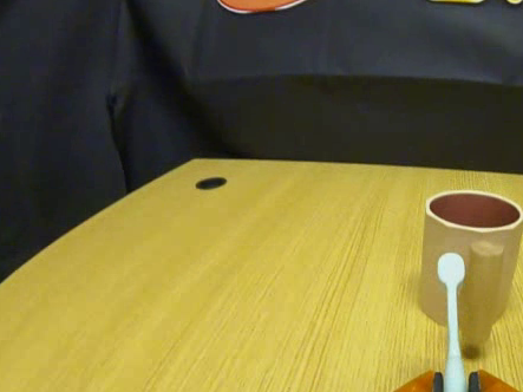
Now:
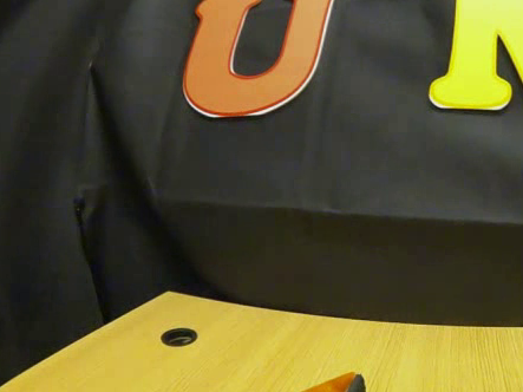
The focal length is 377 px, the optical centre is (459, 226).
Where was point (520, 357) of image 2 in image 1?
[486, 187]
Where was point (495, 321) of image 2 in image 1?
[470, 167]
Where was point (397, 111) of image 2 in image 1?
[397, 3]
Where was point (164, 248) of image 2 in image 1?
[191, 124]
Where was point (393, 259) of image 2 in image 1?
[390, 114]
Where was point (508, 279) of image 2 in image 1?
[480, 132]
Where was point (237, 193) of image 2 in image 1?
[265, 69]
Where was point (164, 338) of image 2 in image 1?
[198, 185]
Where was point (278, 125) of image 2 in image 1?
[299, 16]
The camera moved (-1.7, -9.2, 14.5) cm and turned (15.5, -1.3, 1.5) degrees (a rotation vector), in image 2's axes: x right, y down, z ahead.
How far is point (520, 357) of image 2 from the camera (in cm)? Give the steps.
Same point in image 1: (486, 187)
Lens distortion: too large to triangulate
Depth ≈ 42.6 cm
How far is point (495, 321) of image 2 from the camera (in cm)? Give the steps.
Same point in image 1: (470, 167)
Lens distortion: too large to triangulate
Depth ≈ 51.8 cm
